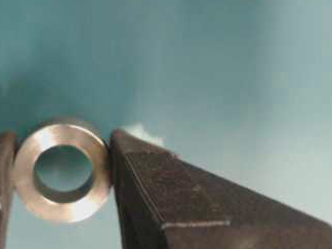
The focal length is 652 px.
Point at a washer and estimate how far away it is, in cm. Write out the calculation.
Location: (62, 205)
Edges: (60, 123), (60, 221)
Apparent size = 221 - 123 = 98 px
True size ≈ 2.5 cm
Depth = focal length · true size / apparent size = 652 · 2.5 / 98 = 16.6 cm
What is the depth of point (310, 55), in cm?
15.2
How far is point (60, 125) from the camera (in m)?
0.162
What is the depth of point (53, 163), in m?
0.159
